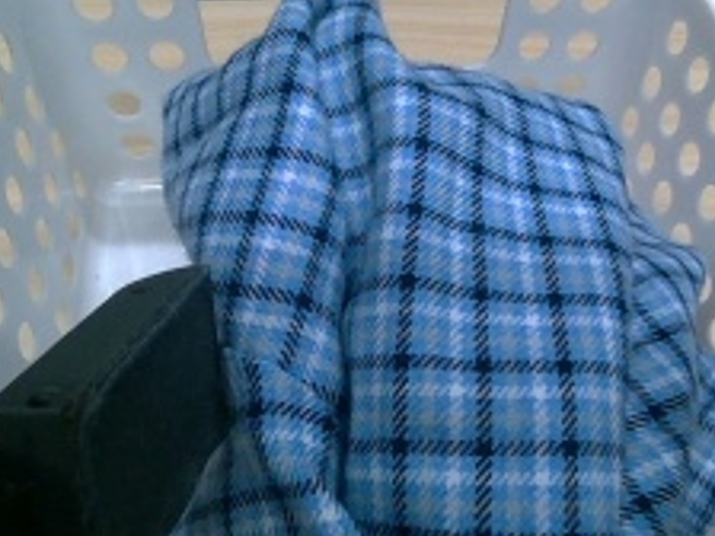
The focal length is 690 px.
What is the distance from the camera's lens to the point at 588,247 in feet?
0.34

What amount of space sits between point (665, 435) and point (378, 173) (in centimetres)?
5.6

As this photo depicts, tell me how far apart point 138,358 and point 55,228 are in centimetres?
12.0

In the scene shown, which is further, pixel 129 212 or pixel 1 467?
pixel 129 212

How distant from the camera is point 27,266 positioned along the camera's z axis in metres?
0.16

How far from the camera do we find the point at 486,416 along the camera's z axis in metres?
0.09

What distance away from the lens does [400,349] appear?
9.1 centimetres

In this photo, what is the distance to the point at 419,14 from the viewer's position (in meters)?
0.26

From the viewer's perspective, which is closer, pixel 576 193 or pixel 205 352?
pixel 205 352

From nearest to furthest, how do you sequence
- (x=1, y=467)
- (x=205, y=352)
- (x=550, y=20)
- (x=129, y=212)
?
1. (x=1, y=467)
2. (x=205, y=352)
3. (x=550, y=20)
4. (x=129, y=212)

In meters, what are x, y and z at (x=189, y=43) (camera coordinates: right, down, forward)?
(-0.042, -0.057, 0.179)

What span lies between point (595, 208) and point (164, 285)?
0.07 m

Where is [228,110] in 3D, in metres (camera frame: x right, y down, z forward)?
(-0.022, -0.028, 0.125)

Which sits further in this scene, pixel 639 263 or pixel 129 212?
pixel 129 212

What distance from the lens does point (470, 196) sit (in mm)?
105

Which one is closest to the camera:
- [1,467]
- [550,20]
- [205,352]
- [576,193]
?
[1,467]

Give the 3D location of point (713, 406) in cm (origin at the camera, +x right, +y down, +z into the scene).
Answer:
(7.6, 3.0, 14.1)

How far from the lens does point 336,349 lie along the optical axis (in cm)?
9.9

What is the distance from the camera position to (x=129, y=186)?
21.2 centimetres

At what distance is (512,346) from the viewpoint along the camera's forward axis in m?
0.09

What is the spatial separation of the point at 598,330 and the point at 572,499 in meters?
0.02

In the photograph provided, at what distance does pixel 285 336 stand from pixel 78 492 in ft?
0.12

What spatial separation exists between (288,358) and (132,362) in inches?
1.09
